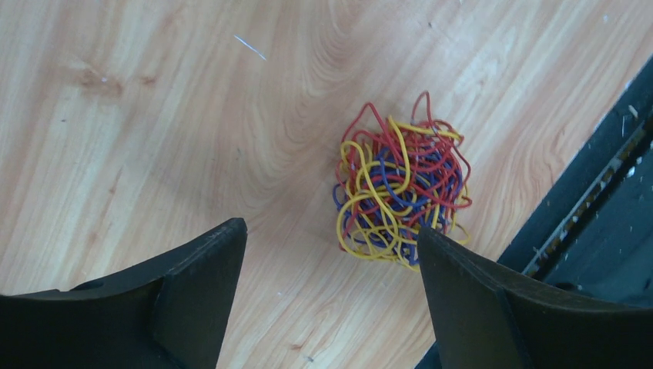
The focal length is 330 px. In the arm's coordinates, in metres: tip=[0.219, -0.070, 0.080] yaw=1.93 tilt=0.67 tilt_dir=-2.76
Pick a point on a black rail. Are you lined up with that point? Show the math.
Black rail: at (601, 200)
Where the gripper would land, going straight down: (334, 194)
Gap right in the picture: about 0.184 m
Gap up in the picture: about -0.002 m
Picture right, in the arm's axes = (cos(yaw), sin(yaw)) = (cos(1.93), sin(1.93)) = (-0.352, 0.936)
Picture up, in the arm's axes = (-sin(yaw), cos(yaw)) = (-0.936, -0.352)
Move = gap right * picture right + gap up * picture up = 0.184 * (-0.352, 0.936) + (-0.002) * (-0.936, -0.352) = (-0.063, 0.173) m
Goal = tip + move = (0.219, -0.070) + (-0.063, 0.173) = (0.156, 0.103) m
Distance to move = sqrt((-0.063)^2 + 0.173^2) = 0.184 m
Lined up (within 0.02 m)? 0.184 >= 0.02, so no
